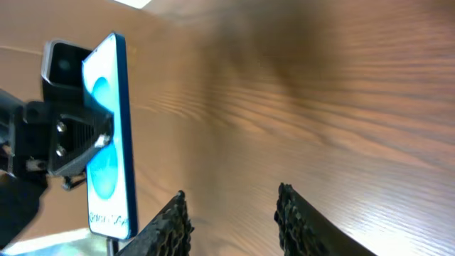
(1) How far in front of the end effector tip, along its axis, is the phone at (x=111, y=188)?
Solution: 7 cm
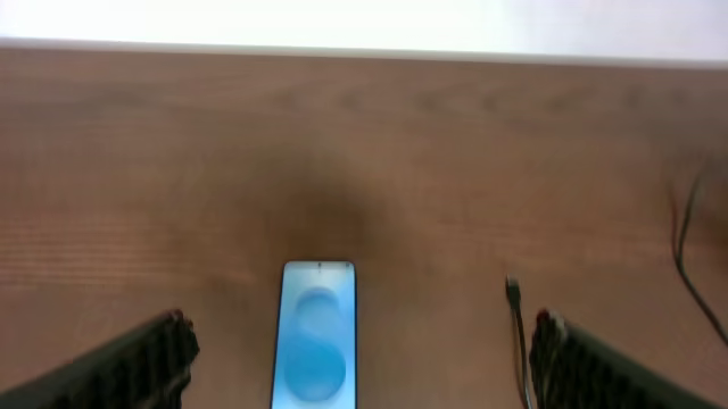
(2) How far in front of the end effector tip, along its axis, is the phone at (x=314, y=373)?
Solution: 16 cm
